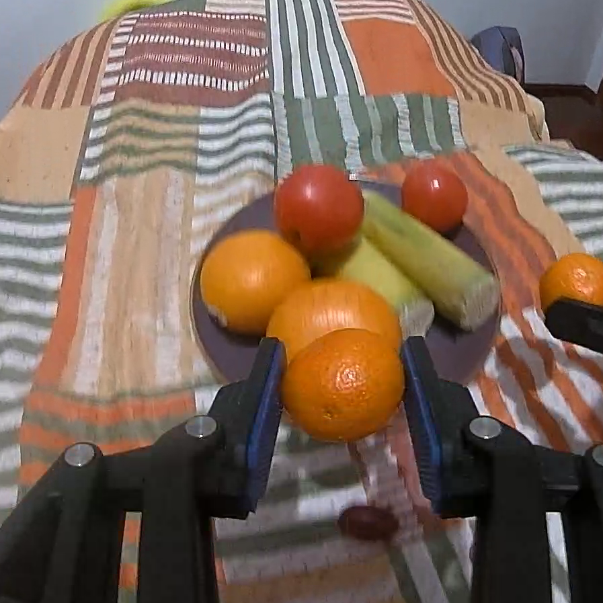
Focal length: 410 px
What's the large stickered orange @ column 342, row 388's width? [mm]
33 millimetres

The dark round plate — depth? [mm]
228 millimetres

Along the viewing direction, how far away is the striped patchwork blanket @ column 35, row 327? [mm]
227 millimetres

